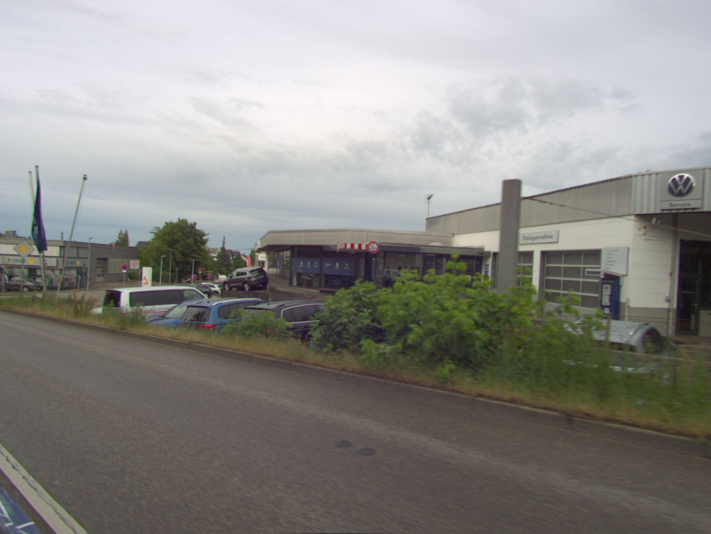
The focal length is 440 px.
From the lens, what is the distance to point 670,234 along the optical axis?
16.4 metres

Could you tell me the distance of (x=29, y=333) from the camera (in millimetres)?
10593

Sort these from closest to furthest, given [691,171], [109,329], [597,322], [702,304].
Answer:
1. [597,322]
2. [109,329]
3. [691,171]
4. [702,304]

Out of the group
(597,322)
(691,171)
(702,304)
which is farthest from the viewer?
(702,304)

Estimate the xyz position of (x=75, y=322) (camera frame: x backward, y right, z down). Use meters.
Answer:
(-12.76, -8.23, 1.60)

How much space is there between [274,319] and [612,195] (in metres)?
13.9

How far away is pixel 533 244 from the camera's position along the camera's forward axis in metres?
21.1

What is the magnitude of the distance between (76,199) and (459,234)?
22.1 meters

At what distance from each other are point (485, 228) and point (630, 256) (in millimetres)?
9623

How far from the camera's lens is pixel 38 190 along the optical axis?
21.4m

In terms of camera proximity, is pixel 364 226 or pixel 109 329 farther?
pixel 364 226

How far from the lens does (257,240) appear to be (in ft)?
161

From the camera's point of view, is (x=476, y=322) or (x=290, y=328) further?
(x=290, y=328)

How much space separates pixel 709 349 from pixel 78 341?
34.5 ft

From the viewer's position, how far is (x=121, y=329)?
10.8m

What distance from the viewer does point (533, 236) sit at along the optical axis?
69.4 feet

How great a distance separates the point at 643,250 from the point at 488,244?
9.22 meters

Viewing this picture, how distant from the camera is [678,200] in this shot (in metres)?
14.9

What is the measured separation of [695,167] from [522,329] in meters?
12.6

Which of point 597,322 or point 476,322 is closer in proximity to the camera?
point 476,322

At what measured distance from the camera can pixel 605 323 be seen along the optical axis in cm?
604

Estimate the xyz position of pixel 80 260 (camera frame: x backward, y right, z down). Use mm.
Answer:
(-59018, -37423, -885)

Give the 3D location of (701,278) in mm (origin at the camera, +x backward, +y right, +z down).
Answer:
(-16840, 12784, 424)
